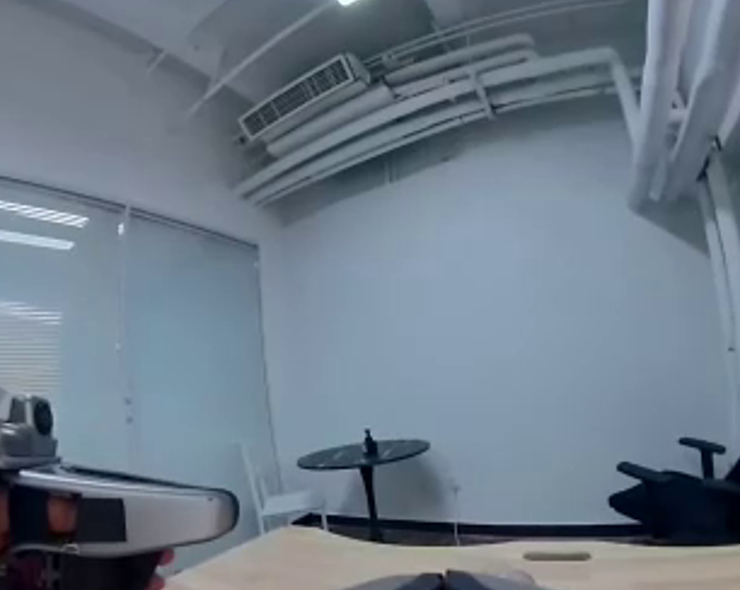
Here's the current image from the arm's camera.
range to point (x=627, y=501)	1.09 metres
point (x=390, y=61) depth value	2.26 metres
camera-to-point (x=658, y=419) distance	1.48 metres
sensor-to-point (x=264, y=332) distance	2.80 metres
spatial distance point (x=264, y=332) to point (x=717, y=460)	2.99 metres
point (x=627, y=501) distance from point (x=139, y=424)	2.54 metres
point (x=139, y=424)/point (x=281, y=136) farther from lens	Point (x=281, y=136)
distance camera to point (x=717, y=460)	1.13 metres
